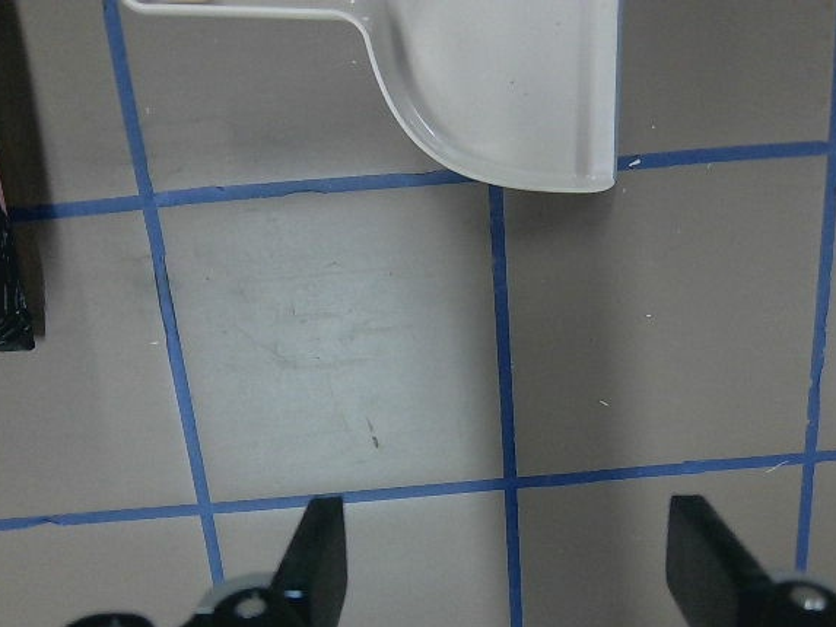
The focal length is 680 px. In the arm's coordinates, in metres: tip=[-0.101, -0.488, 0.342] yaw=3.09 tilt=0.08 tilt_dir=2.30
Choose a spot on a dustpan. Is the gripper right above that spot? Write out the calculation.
Dustpan: pixel (501, 86)
Spot straight below the gripper: (458, 277)
Gap right in the image ≈ 0.030 m
Gap up in the image ≈ 0.129 m
Image right, in the arm's axes = (cos(yaw), sin(yaw)) = (cos(3.09), sin(3.09)) = (-0.999, 0.052)
Image up, in the arm's axes = (-sin(yaw), cos(yaw)) = (-0.052, -0.999)
Move = gap right × image right + gap up × image up = 0.030 × (-0.999, 0.052) + 0.129 × (-0.052, -0.999) = (-0.037, -0.127) m
Target = tip + move = (-0.101, -0.488) + (-0.037, -0.127) = (-0.138, -0.615) m
Length of the move = √((-0.037)² + (-0.127)²) = 0.132 m
Lined up (within 0.02 m)? 0.132 ≥ 0.02, so no
